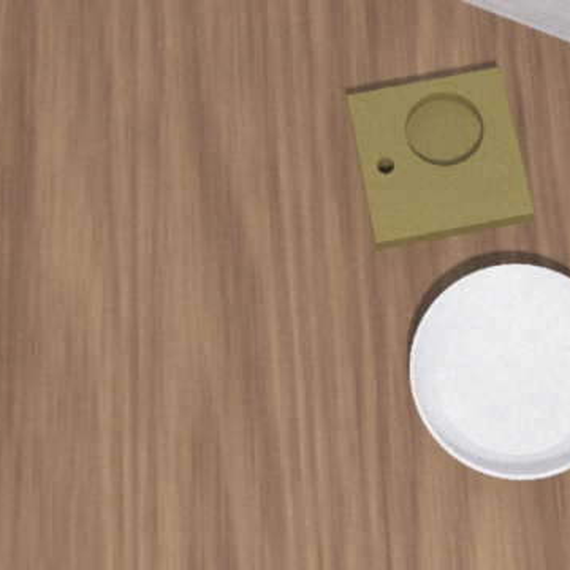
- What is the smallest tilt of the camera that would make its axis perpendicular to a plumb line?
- 75 deg.
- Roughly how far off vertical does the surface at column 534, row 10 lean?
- 0 deg.
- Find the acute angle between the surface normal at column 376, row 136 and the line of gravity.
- 0 deg.
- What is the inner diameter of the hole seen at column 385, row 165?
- 0.7 cm.
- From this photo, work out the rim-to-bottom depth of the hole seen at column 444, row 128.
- 0.7 cm.
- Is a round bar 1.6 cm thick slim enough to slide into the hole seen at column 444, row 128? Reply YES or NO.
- YES.
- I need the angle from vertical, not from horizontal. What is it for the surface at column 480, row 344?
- 90 deg.
